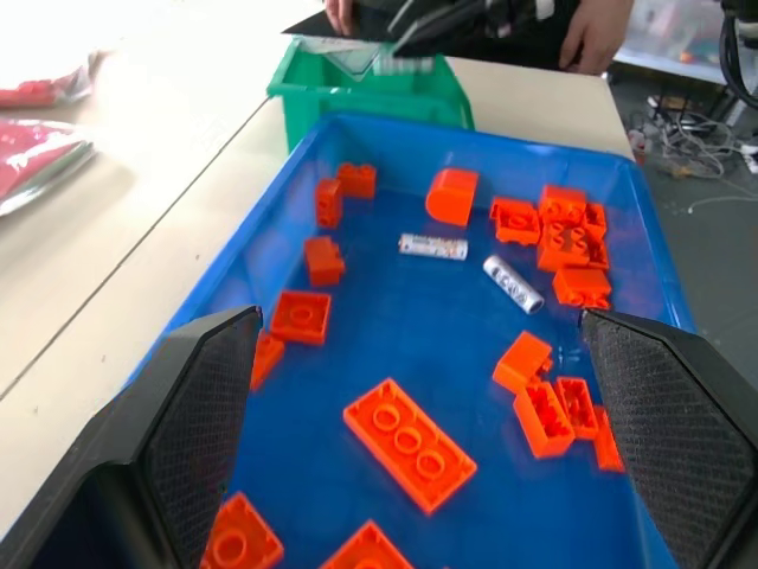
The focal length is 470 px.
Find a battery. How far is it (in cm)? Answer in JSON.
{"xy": [499, 269], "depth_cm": 29.5}
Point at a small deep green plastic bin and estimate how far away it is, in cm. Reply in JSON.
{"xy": [309, 97], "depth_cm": 33.5}
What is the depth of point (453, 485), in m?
0.200
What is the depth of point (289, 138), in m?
0.363
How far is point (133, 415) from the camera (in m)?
0.061
